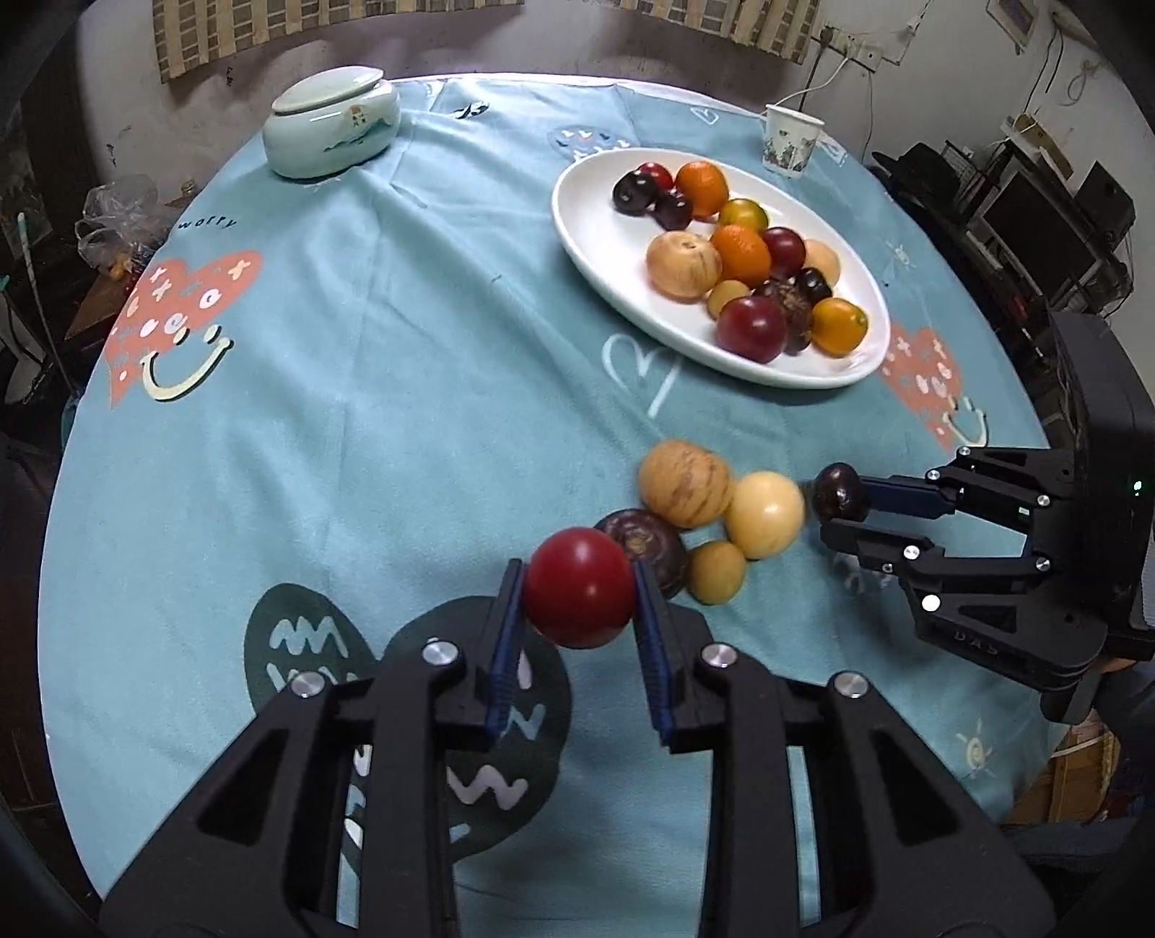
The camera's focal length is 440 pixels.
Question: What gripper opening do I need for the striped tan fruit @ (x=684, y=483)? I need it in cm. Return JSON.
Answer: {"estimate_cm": 4.1}

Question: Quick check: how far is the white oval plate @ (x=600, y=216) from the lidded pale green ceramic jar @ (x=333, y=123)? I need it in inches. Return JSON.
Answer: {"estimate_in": 9.6}

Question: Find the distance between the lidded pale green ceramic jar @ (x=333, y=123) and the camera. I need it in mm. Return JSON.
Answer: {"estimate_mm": 245}

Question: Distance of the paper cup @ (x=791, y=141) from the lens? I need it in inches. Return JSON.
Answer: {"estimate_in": 14.3}

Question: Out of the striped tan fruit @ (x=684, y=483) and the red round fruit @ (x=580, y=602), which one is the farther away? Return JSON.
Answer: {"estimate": "striped tan fruit"}

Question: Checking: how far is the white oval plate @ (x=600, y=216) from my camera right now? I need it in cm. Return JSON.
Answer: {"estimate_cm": 28.0}

